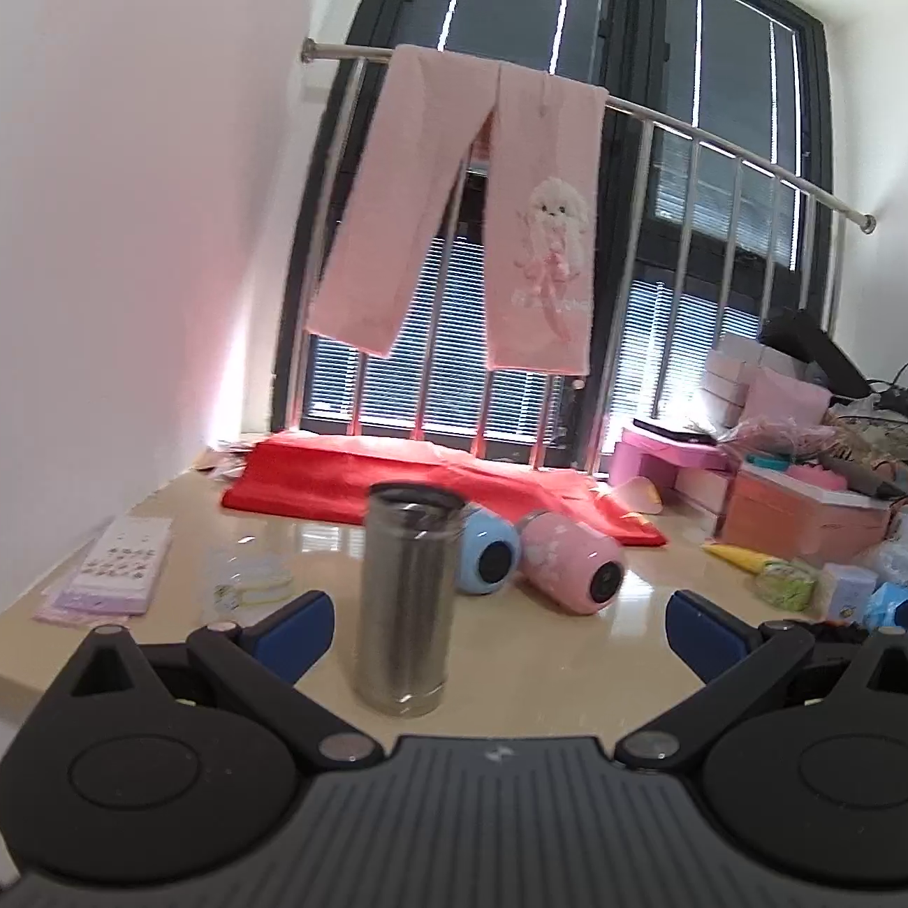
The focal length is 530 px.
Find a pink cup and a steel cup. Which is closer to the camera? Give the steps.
Pink cup: at (573, 570), depth ≈ 49.4 cm
Steel cup: at (405, 600), depth ≈ 30.2 cm
Compare the depths: 30.2 < 49.4
Closer to the camera: steel cup
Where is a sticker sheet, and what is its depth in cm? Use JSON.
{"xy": [112, 572], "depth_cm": 38.8}
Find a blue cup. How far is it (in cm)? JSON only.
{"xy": [486, 559], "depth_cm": 50.7}
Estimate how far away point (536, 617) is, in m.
0.491
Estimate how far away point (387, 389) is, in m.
1.076
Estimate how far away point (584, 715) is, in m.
0.350
